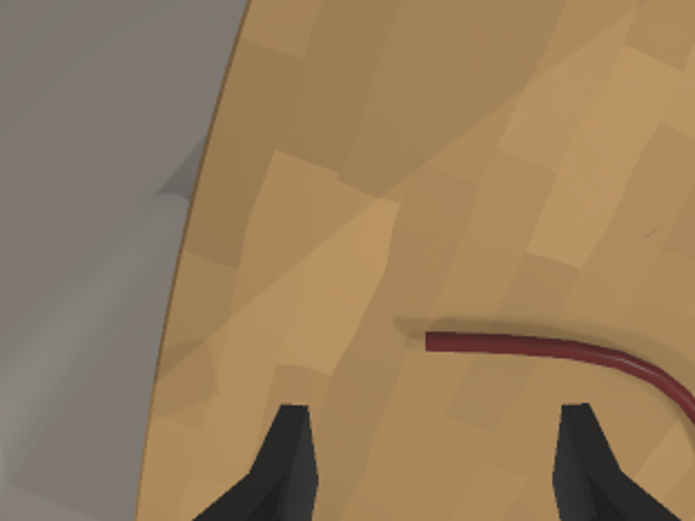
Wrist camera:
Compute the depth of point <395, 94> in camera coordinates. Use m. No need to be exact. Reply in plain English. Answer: Point <395, 94> has a depth from the camera of 0.19 m.
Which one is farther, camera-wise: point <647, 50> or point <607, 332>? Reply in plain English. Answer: As for point <647, 50> and point <607, 332>, the farther away is point <607, 332>.
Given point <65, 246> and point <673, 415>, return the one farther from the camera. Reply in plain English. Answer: As for point <65, 246> and point <673, 415>, the farther away is point <65, 246>.
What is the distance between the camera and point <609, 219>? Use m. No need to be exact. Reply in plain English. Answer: Looking through the camera, point <609, 219> is about 0.20 m away.
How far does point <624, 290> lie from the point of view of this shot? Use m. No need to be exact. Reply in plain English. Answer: Point <624, 290> is at a depth of 0.21 m.
